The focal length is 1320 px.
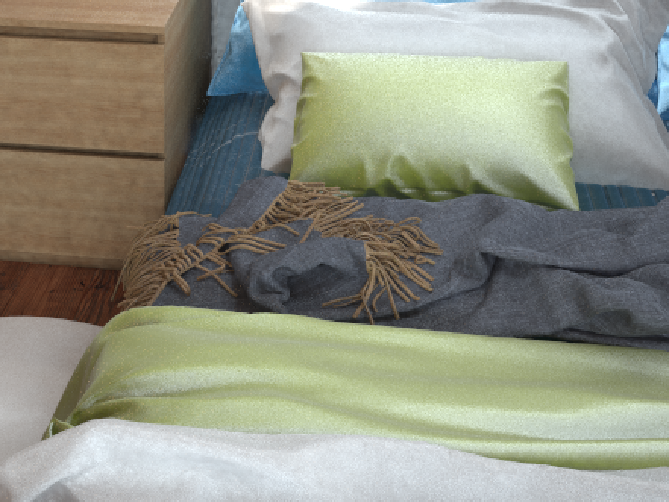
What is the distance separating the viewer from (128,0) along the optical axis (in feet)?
8.30

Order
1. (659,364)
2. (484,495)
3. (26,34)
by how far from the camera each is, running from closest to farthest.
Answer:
(484,495)
(659,364)
(26,34)

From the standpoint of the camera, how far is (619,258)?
188 centimetres

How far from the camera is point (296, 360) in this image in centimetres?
170

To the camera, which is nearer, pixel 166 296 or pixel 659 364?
pixel 659 364

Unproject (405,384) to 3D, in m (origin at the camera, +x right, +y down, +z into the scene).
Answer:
(0.08, 0.15, 1.69)

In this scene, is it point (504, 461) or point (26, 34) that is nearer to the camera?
point (504, 461)

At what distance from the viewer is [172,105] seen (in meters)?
2.56

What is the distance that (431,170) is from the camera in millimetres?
2231

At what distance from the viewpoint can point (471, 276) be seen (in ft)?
6.27

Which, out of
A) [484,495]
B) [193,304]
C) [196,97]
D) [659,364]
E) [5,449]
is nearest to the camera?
[484,495]

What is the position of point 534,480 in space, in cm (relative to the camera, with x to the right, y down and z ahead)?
(21, 23, 158)

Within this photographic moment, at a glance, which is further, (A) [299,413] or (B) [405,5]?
(B) [405,5]

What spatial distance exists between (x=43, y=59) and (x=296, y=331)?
36.4 inches

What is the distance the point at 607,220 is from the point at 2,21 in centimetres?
113

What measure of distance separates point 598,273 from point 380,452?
0.51m

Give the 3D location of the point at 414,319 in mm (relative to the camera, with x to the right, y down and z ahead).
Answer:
(106, 86, 1903)

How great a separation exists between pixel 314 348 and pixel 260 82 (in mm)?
1058

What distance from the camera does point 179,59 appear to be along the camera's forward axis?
2612 millimetres

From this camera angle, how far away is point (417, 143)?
2.23 m

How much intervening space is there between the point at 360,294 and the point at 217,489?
470 millimetres

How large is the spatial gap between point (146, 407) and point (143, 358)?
0.11 meters

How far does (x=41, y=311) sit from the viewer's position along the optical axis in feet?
8.26
